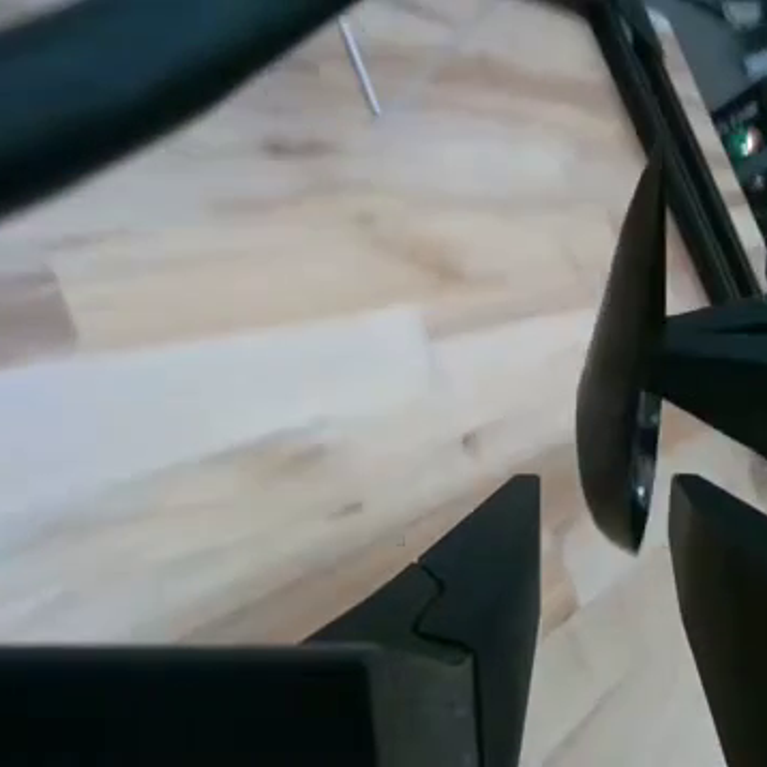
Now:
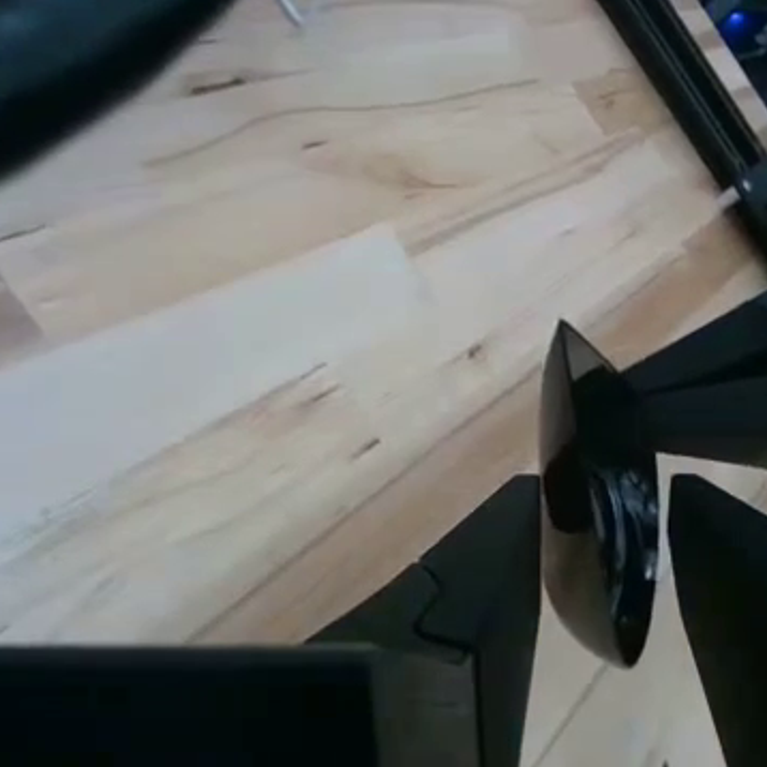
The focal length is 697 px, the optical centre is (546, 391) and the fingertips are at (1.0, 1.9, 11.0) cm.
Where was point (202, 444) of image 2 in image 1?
[194, 473]
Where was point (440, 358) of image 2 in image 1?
[435, 439]
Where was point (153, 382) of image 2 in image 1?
[165, 406]
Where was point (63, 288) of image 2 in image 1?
[107, 302]
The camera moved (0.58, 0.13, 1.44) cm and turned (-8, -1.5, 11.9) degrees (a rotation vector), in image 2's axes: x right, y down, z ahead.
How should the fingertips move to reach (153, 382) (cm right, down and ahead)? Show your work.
Match in image 1: (165, 406)
Lens distortion: small
Without the rotation = (165, 406) rotated by (8, 1.5, -11.9) degrees = (190, 385)
Shift in x = 190 - 153 = 37 px
Pixels from centre = 190 - 546 = -356 px
Depth = (focal length × move right - pixels from centre × move ahead) / shift = (697 × 0.58 - (-356) × 1.44) / 37 = (404.26 - (-512.64)) / 37 = 916.9 / 37 = 24.8 cm
Right of the camera = (x - centre x) × depth / focal length = (153 - 546) × 24.8 / 697 = -14.0 cm
Down from the camera = (y - centre y) × depth / focal length = (382 - 391) × 24.8 / 697 = -0.3 cm
From the fingertips = (right, down, depth) - fingertips = (-14.0, -0.3, 24.8) - (1.0, 1.9, 11.0) = (-15.0, -2.2, 13.8) cm
Between the fingers? no
